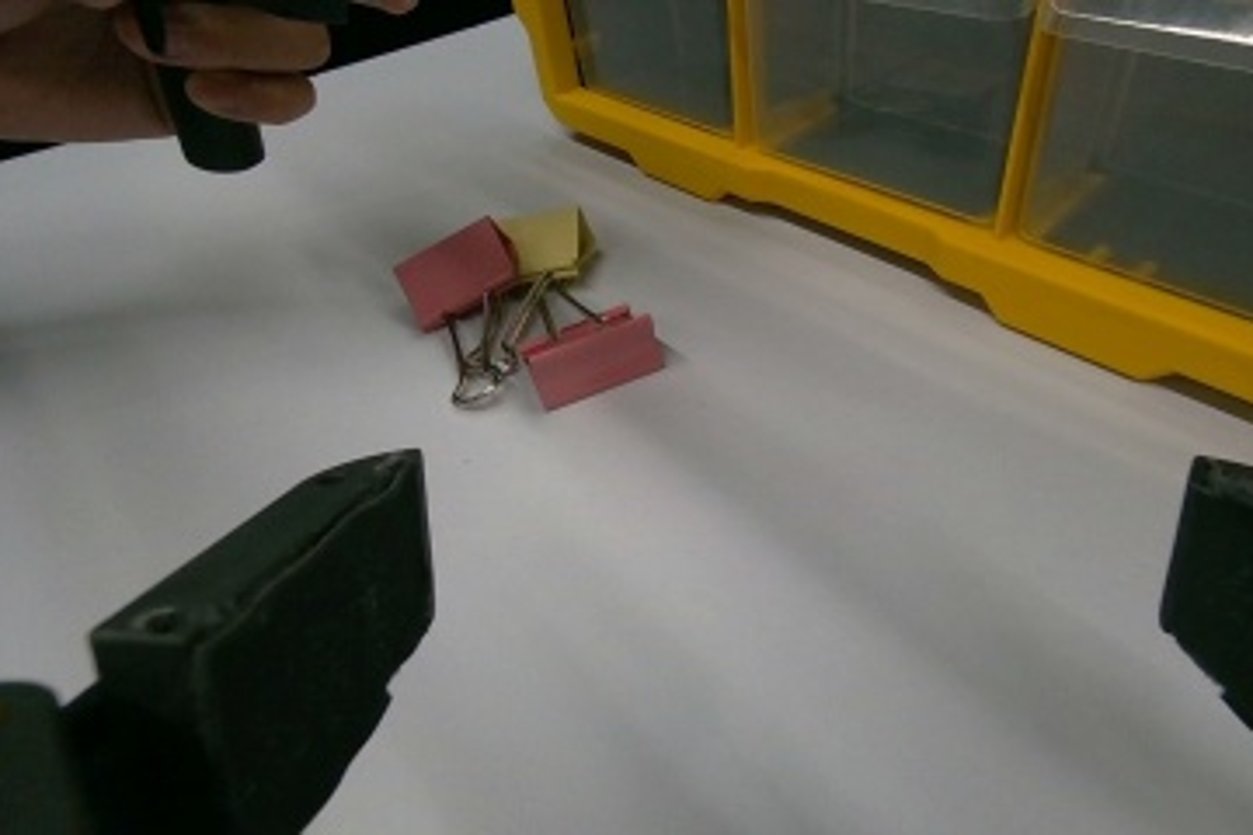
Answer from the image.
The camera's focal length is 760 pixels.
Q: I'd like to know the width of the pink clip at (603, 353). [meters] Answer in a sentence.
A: The estimated width of the pink clip at (603, 353) is 0.024 m.
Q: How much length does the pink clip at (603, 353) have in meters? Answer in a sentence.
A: The actual length of the pink clip at (603, 353) is close to 0.040 m.
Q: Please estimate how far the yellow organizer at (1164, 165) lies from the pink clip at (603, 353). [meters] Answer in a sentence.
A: The distance of the yellow organizer at (1164, 165) from the pink clip at (603, 353) is about 0.171 m.
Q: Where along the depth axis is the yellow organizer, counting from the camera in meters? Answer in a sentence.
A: The image puts the yellow organizer at a depth of 0.206 m.
